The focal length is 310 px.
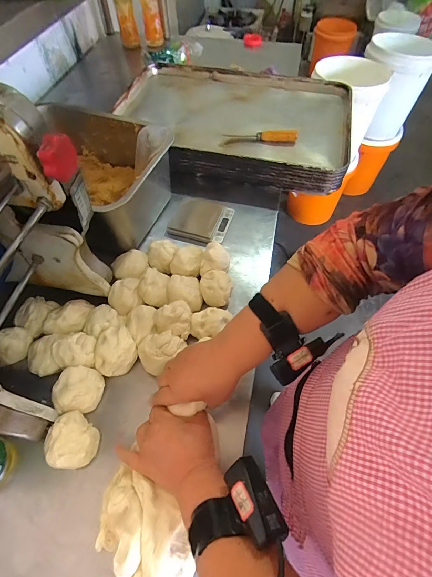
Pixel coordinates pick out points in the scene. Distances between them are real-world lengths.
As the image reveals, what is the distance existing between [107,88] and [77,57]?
5.06 inches

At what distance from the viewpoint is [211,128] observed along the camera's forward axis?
0.778m

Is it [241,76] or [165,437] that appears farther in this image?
[241,76]

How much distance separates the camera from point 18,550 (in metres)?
0.385

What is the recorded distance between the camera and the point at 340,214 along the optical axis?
193.1cm

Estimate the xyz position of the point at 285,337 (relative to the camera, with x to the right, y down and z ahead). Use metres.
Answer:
(0.084, 0.060, 0.373)

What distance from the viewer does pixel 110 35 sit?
123.5 centimetres

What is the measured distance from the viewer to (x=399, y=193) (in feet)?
6.841

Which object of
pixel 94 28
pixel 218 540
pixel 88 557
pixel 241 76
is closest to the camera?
pixel 218 540

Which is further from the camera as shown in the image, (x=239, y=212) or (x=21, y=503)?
(x=239, y=212)

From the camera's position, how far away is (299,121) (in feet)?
2.706

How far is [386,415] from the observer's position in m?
0.198

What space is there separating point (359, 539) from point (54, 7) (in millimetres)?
952

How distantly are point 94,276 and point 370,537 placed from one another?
0.480 meters

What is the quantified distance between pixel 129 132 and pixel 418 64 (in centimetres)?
145.8

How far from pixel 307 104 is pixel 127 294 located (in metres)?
0.715

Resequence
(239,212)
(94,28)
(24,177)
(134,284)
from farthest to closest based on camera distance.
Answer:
(94,28) > (239,212) > (134,284) > (24,177)

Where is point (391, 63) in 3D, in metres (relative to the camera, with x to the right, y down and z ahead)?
(0.776, -0.991, 1.359)

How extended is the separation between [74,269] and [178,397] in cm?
26.8

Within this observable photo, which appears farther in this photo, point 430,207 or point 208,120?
point 208,120

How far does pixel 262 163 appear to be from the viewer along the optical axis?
683 mm

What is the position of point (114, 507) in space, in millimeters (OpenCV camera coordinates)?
(-124, 266, 375)

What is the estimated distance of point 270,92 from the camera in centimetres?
91.0
